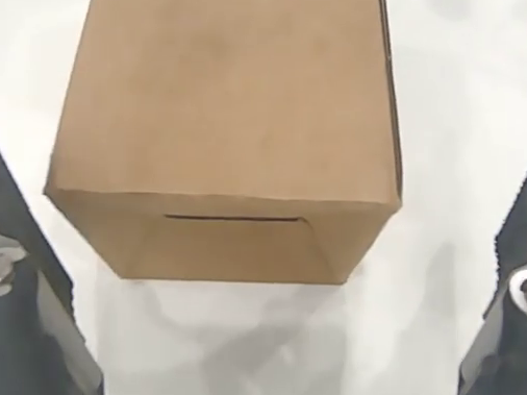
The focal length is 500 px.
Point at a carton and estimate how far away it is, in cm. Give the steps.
Location: (233, 90)
Endpoints: (66, 91), (394, 101)
Span in the image = √((394 − 66)² + (101 − 91)²) = 328 px
True span ≈ 7.6 cm
Distance = focal length × true span ÷ span in the image = 500 × 7.6 ÷ 328 = 11.6 cm
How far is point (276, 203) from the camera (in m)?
0.109
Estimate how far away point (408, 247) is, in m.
0.188
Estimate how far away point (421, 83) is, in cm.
22.6
